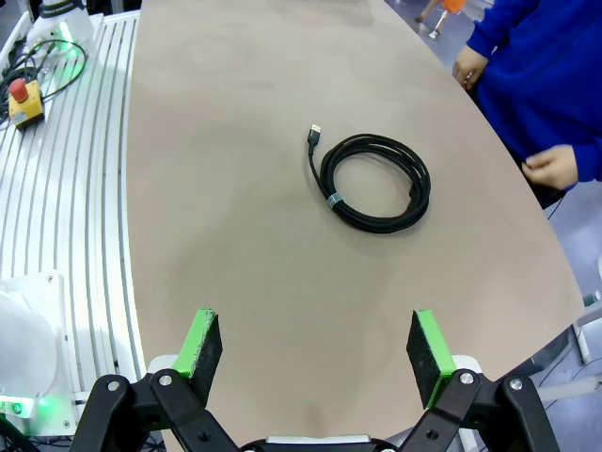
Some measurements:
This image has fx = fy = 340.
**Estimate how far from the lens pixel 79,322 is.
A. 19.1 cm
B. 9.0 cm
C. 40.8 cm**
C

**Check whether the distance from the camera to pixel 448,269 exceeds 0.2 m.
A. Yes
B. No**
A

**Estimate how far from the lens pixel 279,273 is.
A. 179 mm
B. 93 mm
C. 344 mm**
C

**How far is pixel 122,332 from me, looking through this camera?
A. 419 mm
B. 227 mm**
A

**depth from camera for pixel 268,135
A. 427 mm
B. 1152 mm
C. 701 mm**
A

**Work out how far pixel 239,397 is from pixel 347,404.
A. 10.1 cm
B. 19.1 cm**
A

